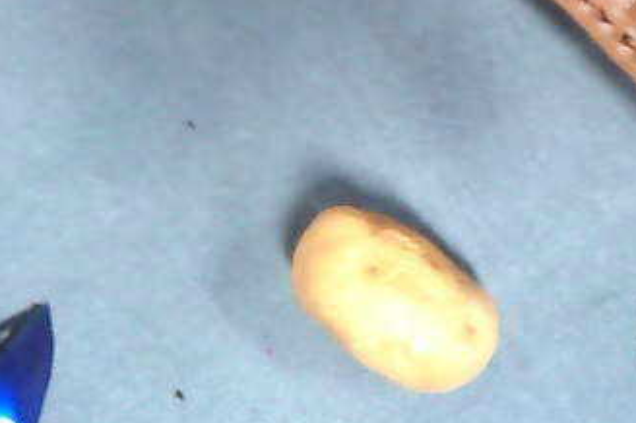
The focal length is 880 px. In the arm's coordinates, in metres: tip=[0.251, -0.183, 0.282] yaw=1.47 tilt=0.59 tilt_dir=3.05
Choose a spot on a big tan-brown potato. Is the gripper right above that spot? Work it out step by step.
Big tan-brown potato: at (373, 280)
Going straight down, the gripper lands at: (356, 349)
Offset right in the picture ≈ 0.006 m
Offset up in the picture ≈ 0.026 m
Picture right, in the arm's axes = (cos(yaw), sin(yaw)) = (cos(1.47), sin(1.47)) = (0.101, 0.995)
Picture up, in the arm's axes = (-sin(yaw), cos(yaw)) = (-0.995, 0.101)
Move = offset right × picture right + offset up × picture up = 0.006 × (0.101, 0.995) + 0.026 × (-0.995, 0.101) = (-0.025, 0.009) m
Goal = tip + move = (0.251, -0.183) + (-0.025, 0.009) = (0.226, -0.174) m
Distance to move = √((-0.025)² + 0.009²) = 0.027 m
Lined up (within 0.02 m)? 0.027 ≥ 0.02, so no
